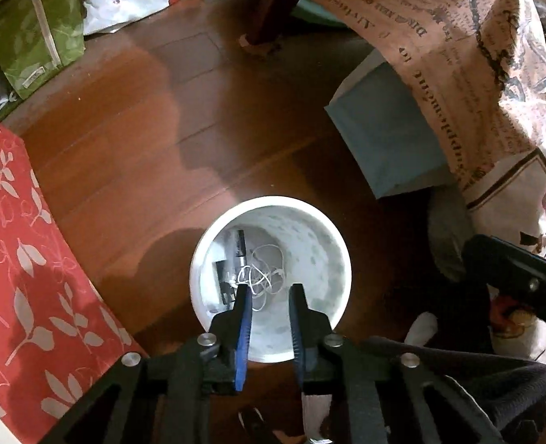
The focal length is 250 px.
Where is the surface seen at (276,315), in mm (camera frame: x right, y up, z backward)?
(6, -145, -368)

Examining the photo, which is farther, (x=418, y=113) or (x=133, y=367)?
(x=418, y=113)

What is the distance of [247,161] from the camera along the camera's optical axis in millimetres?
453

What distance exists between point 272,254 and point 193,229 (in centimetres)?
14.3

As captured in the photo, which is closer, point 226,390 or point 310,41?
point 226,390

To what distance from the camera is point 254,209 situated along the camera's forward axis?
0.261 metres

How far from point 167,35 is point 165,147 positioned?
0.301 metres

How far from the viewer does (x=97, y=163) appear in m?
0.360

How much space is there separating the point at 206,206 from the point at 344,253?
25.0 centimetres

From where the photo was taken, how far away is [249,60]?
18.71 inches

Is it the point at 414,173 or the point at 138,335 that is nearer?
the point at 138,335

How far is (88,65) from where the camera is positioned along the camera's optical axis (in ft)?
1.157

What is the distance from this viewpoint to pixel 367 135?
47.3 cm

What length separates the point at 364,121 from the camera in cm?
45.8

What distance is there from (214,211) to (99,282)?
24.4cm

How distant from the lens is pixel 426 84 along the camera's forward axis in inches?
7.67

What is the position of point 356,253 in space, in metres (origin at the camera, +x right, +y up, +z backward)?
(0.180, -0.066, -0.512)

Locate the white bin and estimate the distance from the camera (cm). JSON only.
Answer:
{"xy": [271, 281], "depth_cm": 42.1}

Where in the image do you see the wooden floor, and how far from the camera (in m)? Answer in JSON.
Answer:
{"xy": [141, 138], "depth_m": 0.391}
